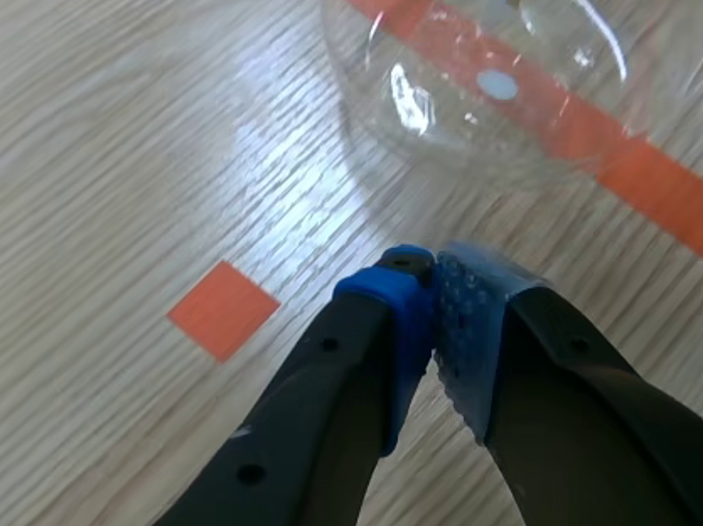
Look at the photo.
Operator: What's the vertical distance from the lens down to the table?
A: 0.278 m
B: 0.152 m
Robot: B
